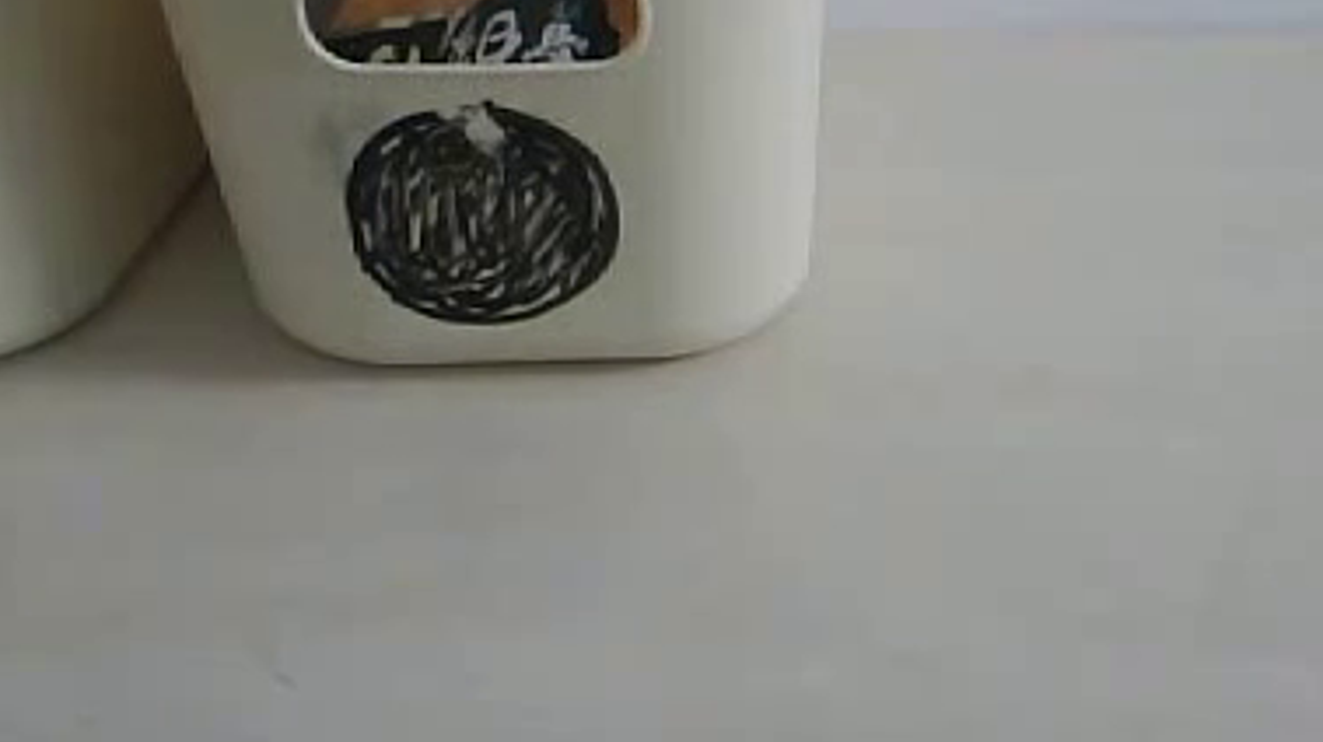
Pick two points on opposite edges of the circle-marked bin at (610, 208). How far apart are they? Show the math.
Actual size ≈ 15.7 cm
Edges: (173, 28), (820, 28)
Size in pixels = 820 − 173 = 647 px
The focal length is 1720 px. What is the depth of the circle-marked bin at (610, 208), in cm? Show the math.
Depth = focal length × actual size ÷ size in pixels = 1720 × 15.7 ÷ 647 = 41.7 cm
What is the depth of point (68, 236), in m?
0.473
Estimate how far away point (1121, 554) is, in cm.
41.5
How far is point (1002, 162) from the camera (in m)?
0.583
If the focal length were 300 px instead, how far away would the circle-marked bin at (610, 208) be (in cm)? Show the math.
Depth = focal length × actual size ÷ size in pixels = 300 × 15.7 ÷ 647 = 7.3 cm
